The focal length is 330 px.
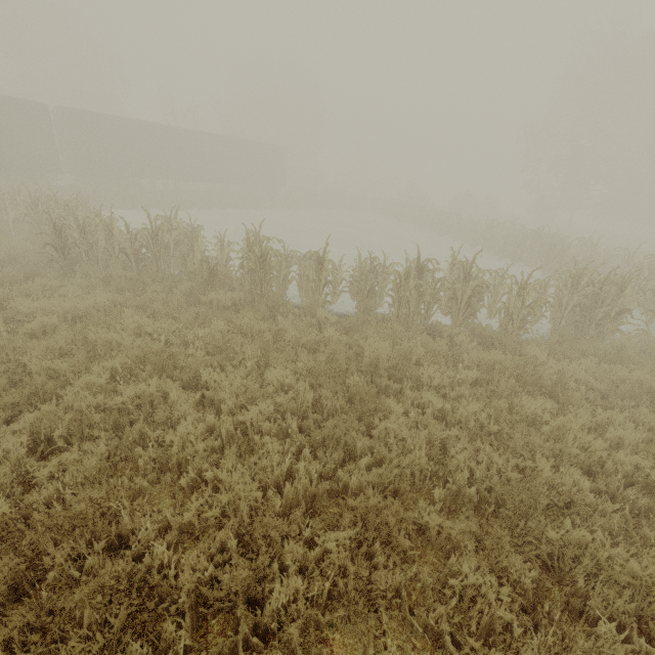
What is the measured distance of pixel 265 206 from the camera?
3172 centimetres

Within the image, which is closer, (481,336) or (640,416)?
(640,416)

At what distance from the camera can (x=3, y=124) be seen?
60.1 feet

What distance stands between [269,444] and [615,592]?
3364 mm

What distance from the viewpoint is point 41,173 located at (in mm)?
20578

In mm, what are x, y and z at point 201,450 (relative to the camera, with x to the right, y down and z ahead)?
(-1393, 1359, 3609)

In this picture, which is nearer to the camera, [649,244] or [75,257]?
[75,257]

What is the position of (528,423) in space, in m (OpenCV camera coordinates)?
(3.00, 1.43, 4.88)

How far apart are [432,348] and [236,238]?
15544 millimetres

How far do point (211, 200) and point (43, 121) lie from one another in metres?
10.4

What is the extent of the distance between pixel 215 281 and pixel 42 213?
753 centimetres

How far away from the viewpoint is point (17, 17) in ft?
107

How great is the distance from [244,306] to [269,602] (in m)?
6.30

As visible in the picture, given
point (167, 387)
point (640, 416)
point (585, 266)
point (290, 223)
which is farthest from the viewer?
point (290, 223)

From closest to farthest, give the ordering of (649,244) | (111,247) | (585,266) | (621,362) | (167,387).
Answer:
(167,387), (621,362), (585,266), (111,247), (649,244)

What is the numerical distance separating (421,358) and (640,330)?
622 centimetres

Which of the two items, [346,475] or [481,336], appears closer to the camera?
[346,475]

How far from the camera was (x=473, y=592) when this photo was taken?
8.70ft

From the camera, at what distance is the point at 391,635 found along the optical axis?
260cm

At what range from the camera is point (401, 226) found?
94.1ft

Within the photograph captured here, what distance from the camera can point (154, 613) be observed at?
7.45 feet
